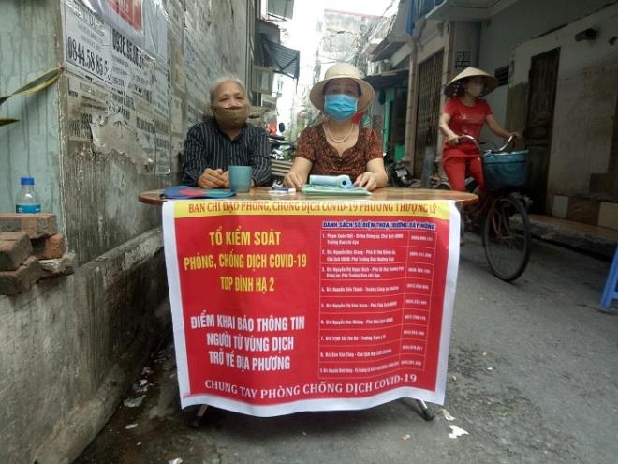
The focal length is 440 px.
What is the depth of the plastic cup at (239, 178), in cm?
193.1
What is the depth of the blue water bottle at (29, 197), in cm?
145.3
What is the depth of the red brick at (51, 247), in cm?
143.6
